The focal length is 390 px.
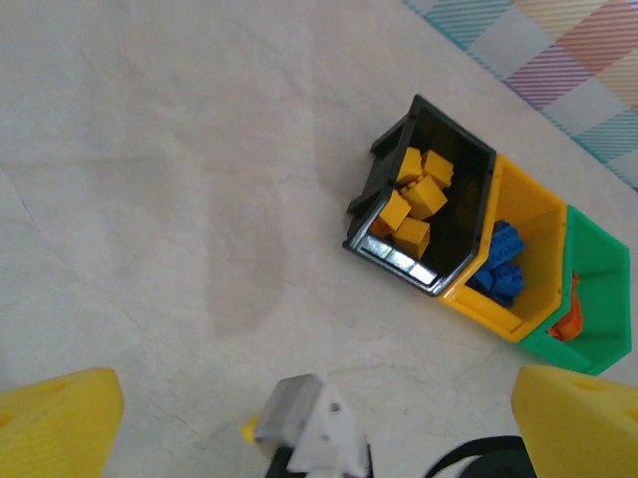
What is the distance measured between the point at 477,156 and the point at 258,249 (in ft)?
0.905

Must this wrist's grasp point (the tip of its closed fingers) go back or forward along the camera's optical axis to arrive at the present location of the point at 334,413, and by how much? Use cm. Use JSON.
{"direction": "forward", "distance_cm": 11.4}

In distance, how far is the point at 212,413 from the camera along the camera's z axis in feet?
1.057

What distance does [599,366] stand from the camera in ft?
1.518

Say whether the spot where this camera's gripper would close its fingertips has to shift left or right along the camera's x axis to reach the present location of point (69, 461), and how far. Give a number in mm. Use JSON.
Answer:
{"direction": "left", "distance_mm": 48}

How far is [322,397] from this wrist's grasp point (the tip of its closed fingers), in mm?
119

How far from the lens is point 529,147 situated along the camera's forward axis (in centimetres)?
61.3

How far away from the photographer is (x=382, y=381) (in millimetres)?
394

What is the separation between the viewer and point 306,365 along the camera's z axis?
367 mm

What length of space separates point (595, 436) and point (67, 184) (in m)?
0.373

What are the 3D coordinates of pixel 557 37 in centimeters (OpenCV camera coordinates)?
(36.3, -30.2, 57.4)

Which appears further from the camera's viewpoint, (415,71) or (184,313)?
(415,71)

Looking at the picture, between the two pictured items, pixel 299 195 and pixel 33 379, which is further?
pixel 299 195

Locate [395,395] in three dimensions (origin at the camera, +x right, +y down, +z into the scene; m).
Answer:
(0.083, 0.158, 0.396)

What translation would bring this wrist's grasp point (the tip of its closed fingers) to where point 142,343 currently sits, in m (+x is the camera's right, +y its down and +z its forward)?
(-0.140, 0.048, 0.223)

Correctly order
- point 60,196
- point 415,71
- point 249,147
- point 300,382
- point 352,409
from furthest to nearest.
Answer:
1. point 415,71
2. point 249,147
3. point 352,409
4. point 60,196
5. point 300,382

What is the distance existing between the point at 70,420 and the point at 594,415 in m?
0.097

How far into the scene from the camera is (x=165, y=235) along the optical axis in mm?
348

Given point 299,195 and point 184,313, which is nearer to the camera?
point 184,313

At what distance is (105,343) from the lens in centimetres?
30.5

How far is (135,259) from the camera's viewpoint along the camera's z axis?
0.331 metres

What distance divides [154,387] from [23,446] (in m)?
0.273

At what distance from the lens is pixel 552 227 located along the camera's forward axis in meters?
0.471

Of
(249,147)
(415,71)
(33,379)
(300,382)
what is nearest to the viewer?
(300,382)

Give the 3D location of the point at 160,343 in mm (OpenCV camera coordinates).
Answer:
(-126, 85, 322)

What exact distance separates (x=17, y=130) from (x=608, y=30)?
0.726m

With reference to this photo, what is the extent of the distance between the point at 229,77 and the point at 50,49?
164 millimetres
